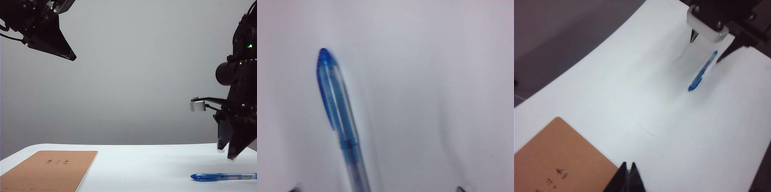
[request] Could you tell me how far to the left or right the pen near <337, 106> is from the fingers?
[reply] Left: 3.1 centimeters.
[request] Question for the scene: gripper goes 10 centimeters ahead in its facing direction — is the pen near <337, 106> still beyond it? Return a boolean.
[reply] False
